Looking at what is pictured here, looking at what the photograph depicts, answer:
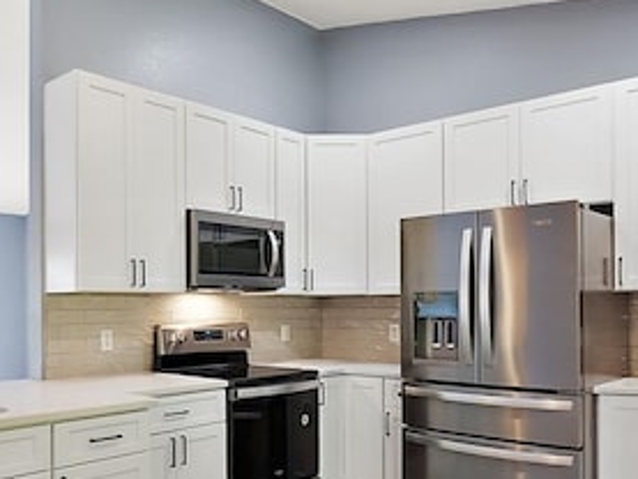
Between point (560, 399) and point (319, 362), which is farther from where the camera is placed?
point (319, 362)

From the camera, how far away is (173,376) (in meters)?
3.48

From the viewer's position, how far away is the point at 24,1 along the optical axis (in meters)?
4.03

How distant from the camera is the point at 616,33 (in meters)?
4.36

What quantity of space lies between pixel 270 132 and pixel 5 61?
2.07m

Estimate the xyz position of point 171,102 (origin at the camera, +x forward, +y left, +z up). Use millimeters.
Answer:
(3573, 786, 710)

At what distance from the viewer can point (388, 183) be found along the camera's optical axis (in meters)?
4.55

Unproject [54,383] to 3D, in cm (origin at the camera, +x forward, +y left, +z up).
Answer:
(308, 126, -68)

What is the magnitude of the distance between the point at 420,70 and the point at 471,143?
862mm

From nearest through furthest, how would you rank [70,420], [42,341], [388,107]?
[70,420], [42,341], [388,107]

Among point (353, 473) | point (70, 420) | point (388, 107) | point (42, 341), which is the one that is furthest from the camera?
point (388, 107)

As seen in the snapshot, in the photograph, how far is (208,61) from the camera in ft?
13.9

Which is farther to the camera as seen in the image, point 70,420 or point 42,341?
point 42,341

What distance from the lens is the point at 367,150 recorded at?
4648 millimetres

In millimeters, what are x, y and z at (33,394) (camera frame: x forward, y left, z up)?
(2725, 1208, -656)

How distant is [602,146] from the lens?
3929 millimetres

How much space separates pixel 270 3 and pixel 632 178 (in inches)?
96.0

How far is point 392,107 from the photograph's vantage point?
16.3 feet

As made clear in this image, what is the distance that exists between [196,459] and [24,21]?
2970 millimetres

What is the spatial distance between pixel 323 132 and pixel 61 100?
2408mm

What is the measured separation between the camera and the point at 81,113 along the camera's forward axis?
3093mm

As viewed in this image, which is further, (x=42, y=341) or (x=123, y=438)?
(x=42, y=341)

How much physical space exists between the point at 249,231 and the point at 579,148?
1.82 m
